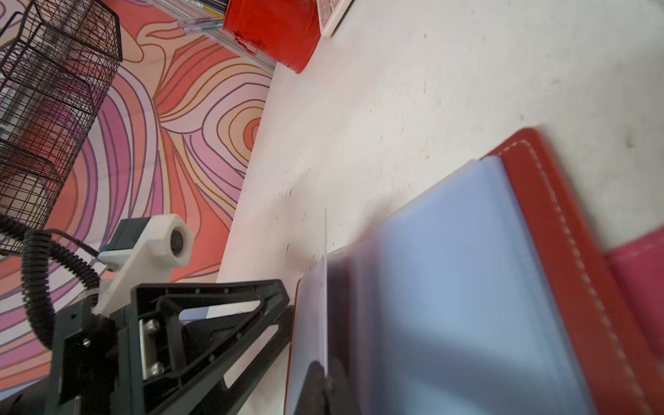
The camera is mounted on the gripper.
- So how far away from us is the point at (x=395, y=340) in this picture?
- Roughly 4.2 in.
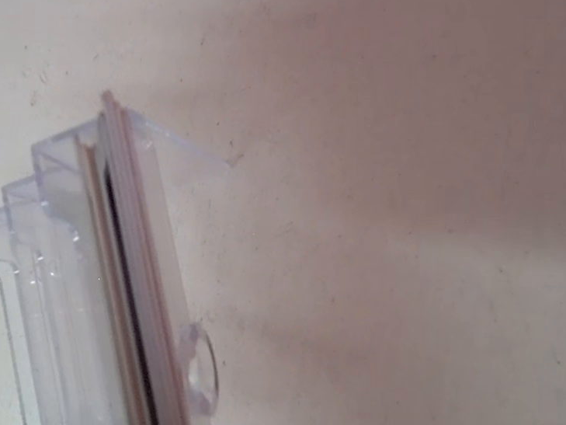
- So how far away from us is the point at (x=461, y=57) in this picture?
- Roughly 7.3 in.
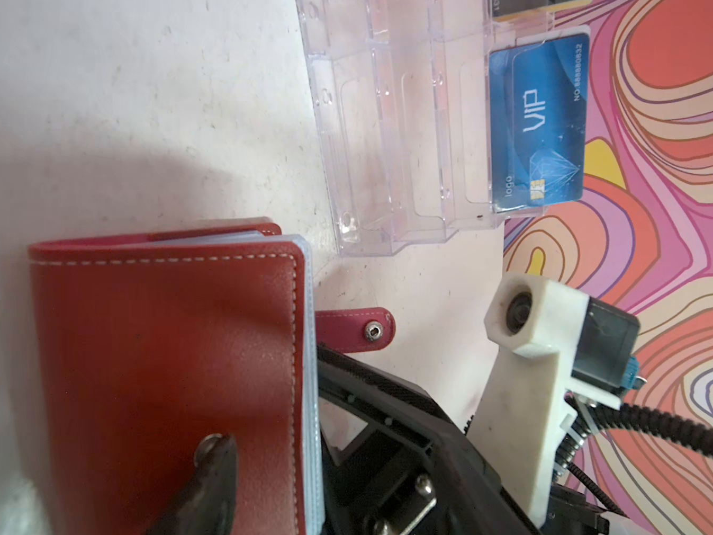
- So how far away from us is the point at (x=60, y=440) in this picture?
- Roughly 3.3 in.
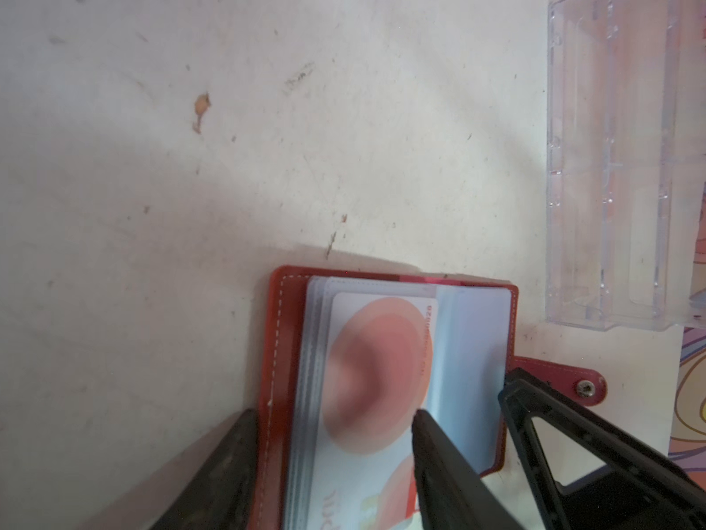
- So how far away from us is the point at (x=414, y=257) in this picture?
- Roughly 5.3 in.
